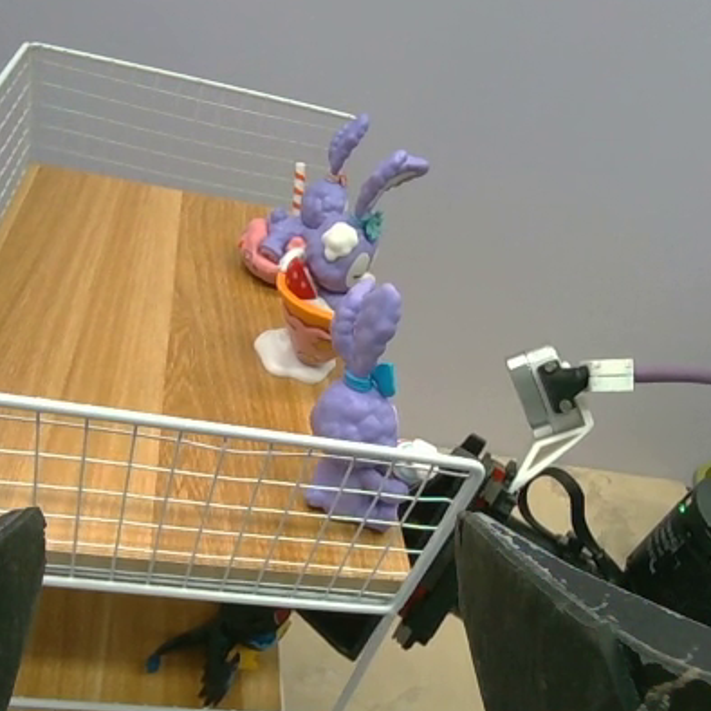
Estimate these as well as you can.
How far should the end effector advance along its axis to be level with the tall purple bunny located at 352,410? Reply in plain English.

The tall purple bunny located at 352,410: 3.2 inches.

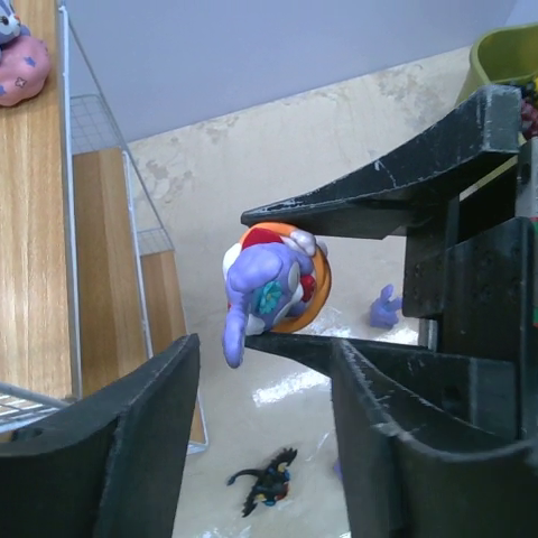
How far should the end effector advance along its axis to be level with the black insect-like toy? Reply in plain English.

The black insect-like toy: 2.7 inches.

